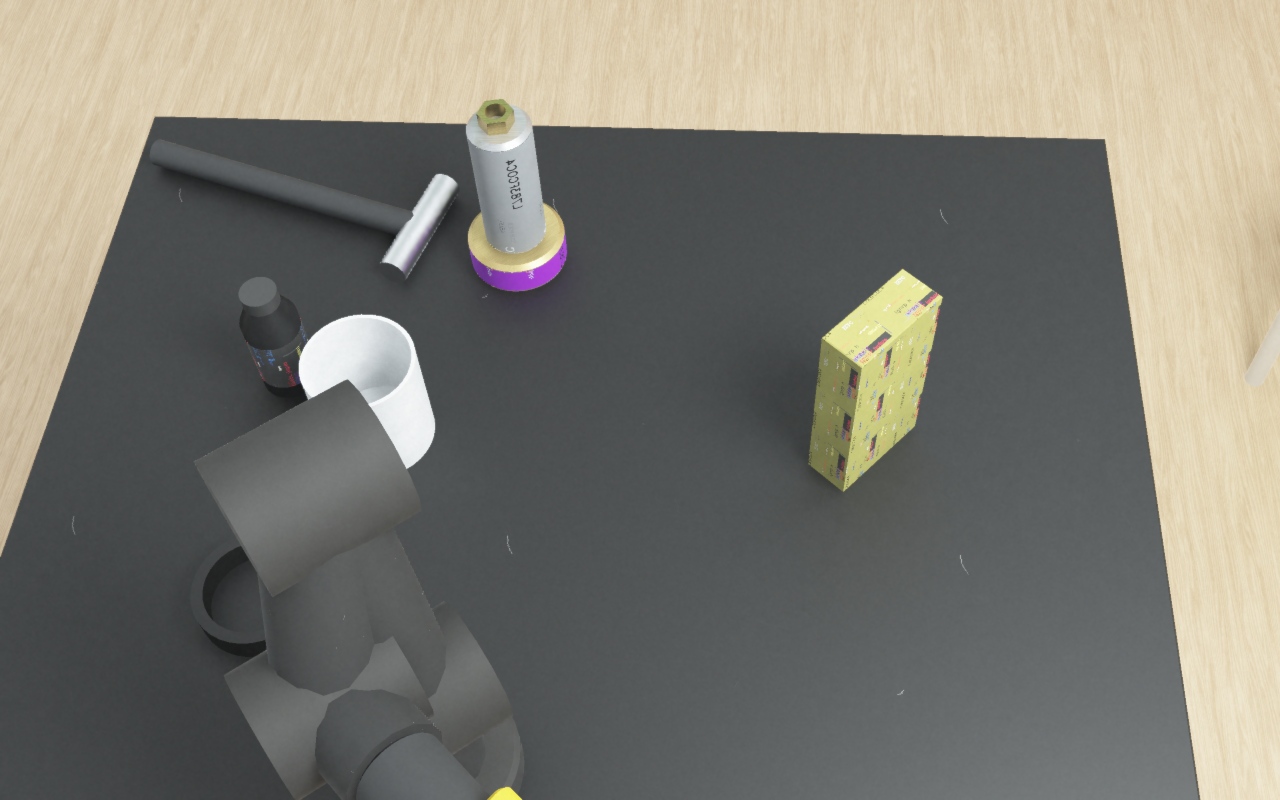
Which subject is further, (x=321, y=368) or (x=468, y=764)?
(x=321, y=368)

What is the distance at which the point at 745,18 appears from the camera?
2711 millimetres

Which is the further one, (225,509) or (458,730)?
(458,730)

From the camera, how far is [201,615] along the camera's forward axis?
3.625 feet

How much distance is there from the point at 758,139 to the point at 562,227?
0.733 feet

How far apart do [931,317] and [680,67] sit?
1.670 metres

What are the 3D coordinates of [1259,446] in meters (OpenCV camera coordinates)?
(0.907, 0.068, 2.159)

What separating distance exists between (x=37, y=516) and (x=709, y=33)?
179.5cm

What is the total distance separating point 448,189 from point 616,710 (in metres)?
0.517

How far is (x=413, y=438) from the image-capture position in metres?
1.178

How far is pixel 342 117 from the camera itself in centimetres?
260.8

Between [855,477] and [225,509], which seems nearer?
[225,509]

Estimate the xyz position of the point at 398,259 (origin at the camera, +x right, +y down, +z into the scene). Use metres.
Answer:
(-0.211, -0.123, 1.290)

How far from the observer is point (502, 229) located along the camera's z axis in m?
1.246

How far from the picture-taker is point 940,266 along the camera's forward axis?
1295 millimetres

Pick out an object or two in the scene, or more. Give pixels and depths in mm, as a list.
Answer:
- bottle (273, 336): 1176 mm
- hammer (325, 201): 1335 mm

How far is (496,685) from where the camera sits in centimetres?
92.1

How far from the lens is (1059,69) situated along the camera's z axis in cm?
260.7
